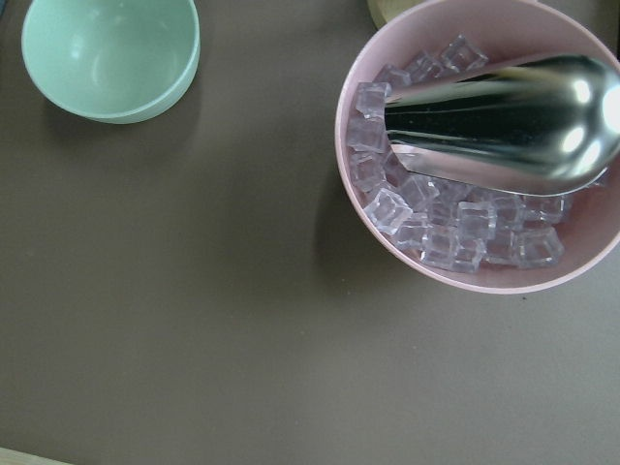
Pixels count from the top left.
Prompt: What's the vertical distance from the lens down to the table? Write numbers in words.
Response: fifteen inches

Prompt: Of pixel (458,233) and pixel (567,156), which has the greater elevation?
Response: pixel (567,156)

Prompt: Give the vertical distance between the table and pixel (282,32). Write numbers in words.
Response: zero inches

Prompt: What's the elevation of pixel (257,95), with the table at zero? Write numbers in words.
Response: zero inches

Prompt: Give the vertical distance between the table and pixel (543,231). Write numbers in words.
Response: three inches

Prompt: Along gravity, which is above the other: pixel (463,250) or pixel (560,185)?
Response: pixel (560,185)

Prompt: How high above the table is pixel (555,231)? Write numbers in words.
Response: three inches

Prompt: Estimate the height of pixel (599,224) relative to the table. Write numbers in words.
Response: three inches

